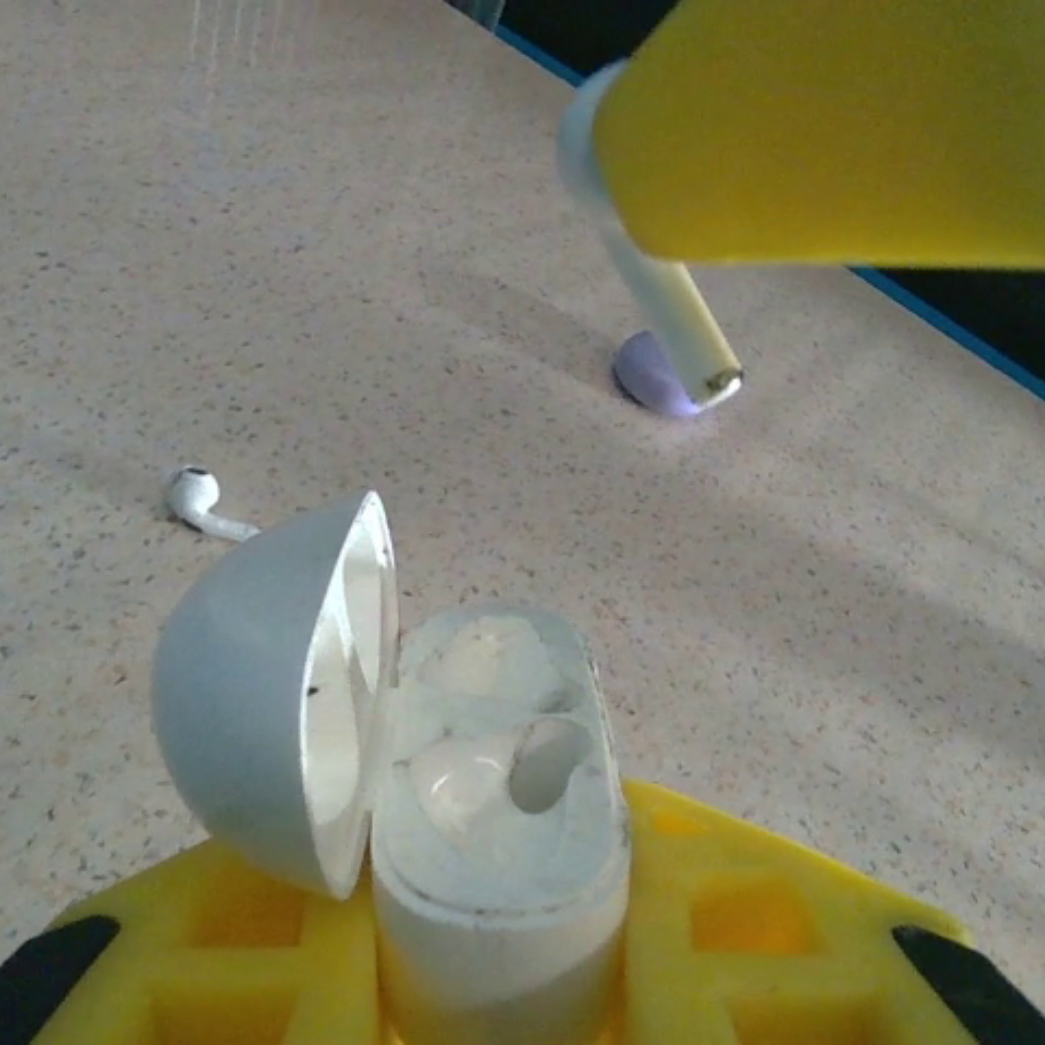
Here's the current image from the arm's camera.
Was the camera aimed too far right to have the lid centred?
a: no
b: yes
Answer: b
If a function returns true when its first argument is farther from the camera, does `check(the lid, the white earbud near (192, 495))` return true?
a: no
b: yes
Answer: a
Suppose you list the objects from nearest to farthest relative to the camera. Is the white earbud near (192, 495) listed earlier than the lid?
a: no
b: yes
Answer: a
